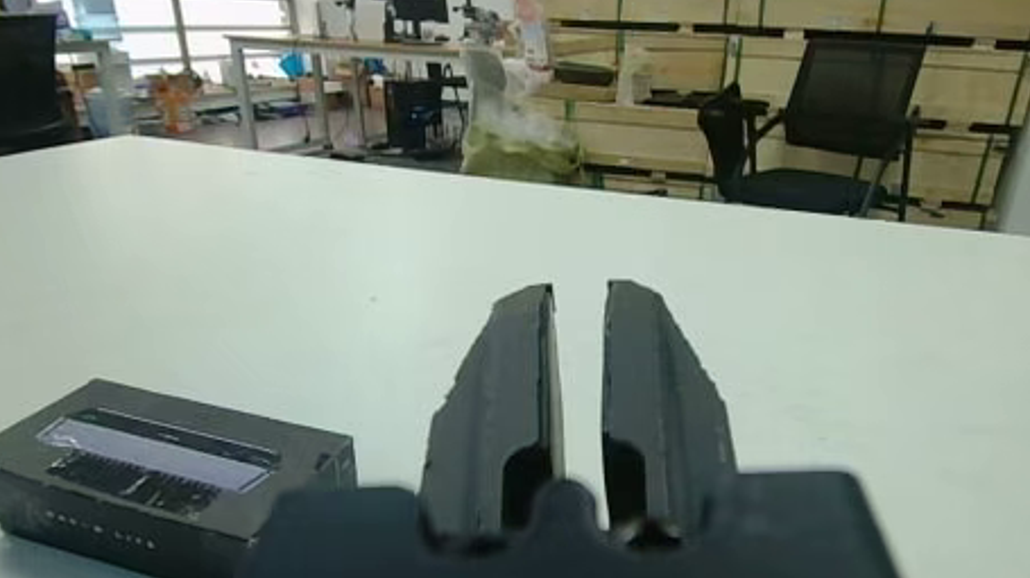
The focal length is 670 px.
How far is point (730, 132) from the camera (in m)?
2.39
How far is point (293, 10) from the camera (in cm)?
530.1
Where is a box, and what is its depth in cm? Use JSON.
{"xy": [148, 483], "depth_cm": 21.3}
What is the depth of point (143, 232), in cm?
54.4
